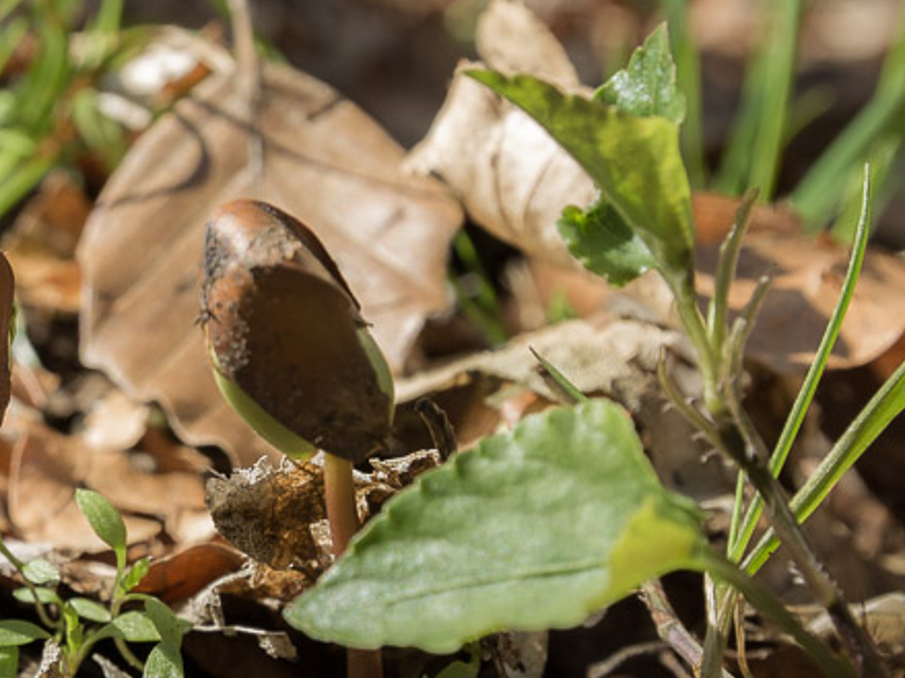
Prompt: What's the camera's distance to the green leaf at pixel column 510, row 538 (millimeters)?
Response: 96 mm

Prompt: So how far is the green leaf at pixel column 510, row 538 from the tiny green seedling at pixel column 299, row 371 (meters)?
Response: 0.016 m

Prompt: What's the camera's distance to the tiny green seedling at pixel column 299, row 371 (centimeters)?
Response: 10.4 cm

